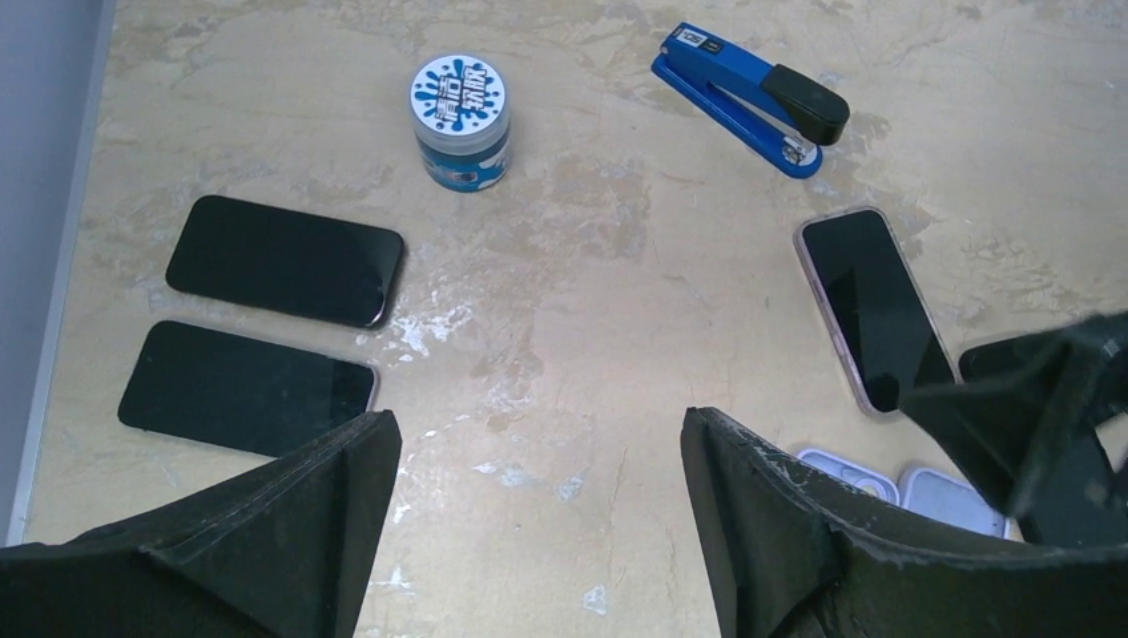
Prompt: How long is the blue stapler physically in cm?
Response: 14.2 centimeters

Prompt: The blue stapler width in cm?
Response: 5.5 centimeters

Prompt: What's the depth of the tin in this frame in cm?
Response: 34.8 centimeters

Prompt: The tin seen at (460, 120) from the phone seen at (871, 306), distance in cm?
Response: 31.2 centimeters

